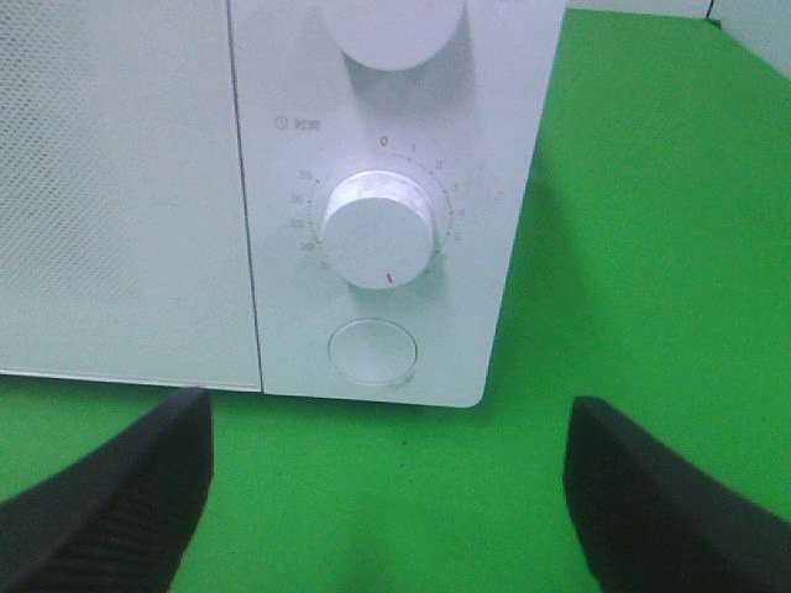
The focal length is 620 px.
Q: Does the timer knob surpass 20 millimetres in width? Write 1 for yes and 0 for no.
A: 1
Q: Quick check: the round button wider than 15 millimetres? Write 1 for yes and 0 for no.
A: 1
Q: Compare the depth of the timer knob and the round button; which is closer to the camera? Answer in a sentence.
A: Out of the timer knob and the round button, closest to the camera is the timer knob.
